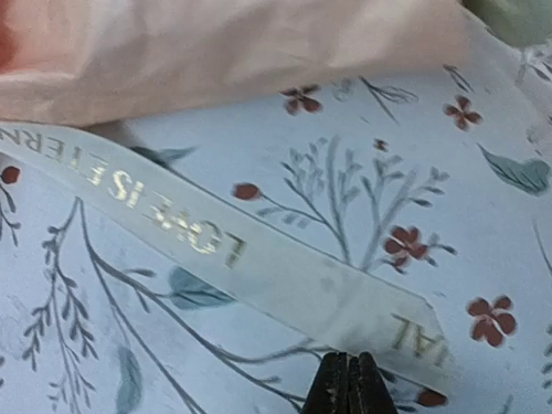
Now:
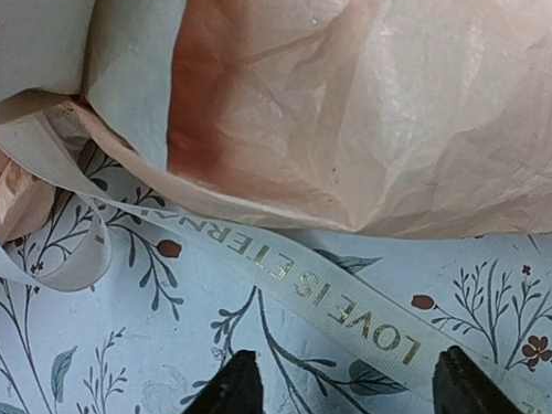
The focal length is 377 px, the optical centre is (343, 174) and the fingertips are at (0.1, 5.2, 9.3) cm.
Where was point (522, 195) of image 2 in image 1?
[278, 4]
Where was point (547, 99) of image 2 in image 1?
out of view
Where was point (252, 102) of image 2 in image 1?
out of view
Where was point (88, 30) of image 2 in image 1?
out of view
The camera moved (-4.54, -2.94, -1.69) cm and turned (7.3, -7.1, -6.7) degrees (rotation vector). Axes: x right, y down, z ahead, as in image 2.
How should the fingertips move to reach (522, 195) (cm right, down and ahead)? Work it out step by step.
Match in image 1: (278, 4)
Lens distortion: too large to triangulate
Depth by eye ≈ 8.6 cm
Right of the camera ≈ 4.4 cm
Down from the camera ≈ 0.5 cm
From the fingertips = (right, down, depth) - fingertips = (4.4, 0.5, 8.6) - (0.1, 5.2, 9.3) = (4.3, -4.7, -0.7) cm
Would the fingertips close on that exact spot? no
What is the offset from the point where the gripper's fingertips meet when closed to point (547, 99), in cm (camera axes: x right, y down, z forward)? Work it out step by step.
Match in image 1: out of view, so can't triangulate
Depth by eye ≈ 7.4 cm
Right of the camera ≈ 4.5 cm
Down from the camera ≈ -1.7 cm
From the fingertips = (right, down, depth) - fingertips = (4.5, -1.7, 7.4) - (0.1, 5.2, 9.3) = (4.4, -6.9, -1.9) cm
Would the fingertips close on that exact spot? no
